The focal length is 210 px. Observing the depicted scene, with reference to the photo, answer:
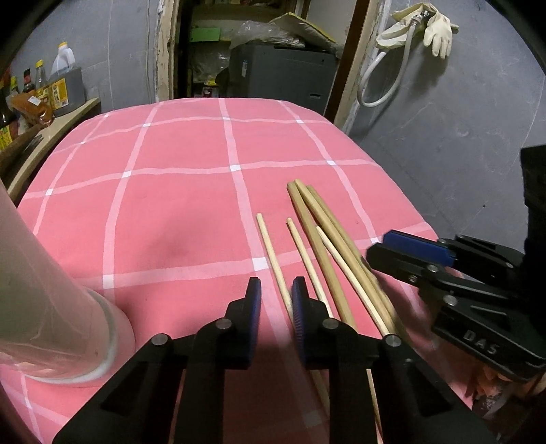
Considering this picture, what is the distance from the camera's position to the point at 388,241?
5.74 inches

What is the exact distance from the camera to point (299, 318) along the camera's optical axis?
0.09 metres

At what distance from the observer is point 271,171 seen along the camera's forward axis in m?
0.20

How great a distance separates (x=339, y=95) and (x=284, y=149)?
772 mm

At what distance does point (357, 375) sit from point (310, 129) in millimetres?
290

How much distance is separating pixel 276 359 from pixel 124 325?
88 millimetres

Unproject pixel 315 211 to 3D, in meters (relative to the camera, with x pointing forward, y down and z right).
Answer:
(0.167, -0.015, 0.033)

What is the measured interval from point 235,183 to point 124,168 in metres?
0.12

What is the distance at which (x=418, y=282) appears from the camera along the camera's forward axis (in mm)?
98

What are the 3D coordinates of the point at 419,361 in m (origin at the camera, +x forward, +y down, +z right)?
(0.050, 0.046, 0.051)

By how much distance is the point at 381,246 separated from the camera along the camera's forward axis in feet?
0.41

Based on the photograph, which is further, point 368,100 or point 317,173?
point 368,100

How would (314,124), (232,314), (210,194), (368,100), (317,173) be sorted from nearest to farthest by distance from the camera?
(232,314), (210,194), (317,173), (314,124), (368,100)

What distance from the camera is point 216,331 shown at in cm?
7.1

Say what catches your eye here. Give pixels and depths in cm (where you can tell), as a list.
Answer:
- desk (170, 204): 15.0 cm
- pale cylindrical holder (51, 273)

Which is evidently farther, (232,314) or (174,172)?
(174,172)

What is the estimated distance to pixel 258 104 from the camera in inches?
11.93

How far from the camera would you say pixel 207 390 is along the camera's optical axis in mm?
46
